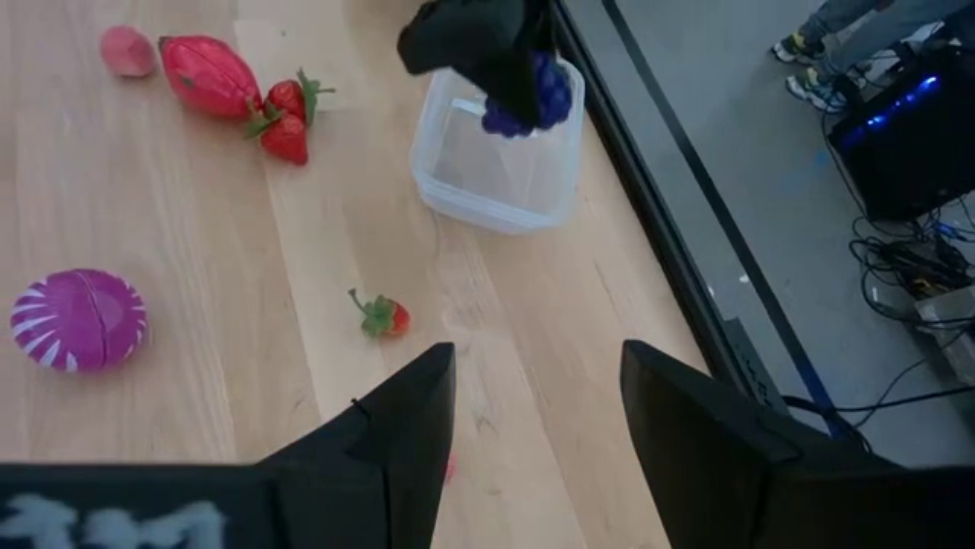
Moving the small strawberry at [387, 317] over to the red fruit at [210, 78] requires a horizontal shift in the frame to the left.
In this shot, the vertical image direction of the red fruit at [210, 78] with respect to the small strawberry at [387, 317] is up.
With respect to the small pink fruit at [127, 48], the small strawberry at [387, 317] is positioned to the right in the frame.
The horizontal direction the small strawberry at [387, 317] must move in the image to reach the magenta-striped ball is left.
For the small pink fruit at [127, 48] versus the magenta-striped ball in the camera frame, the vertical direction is up.
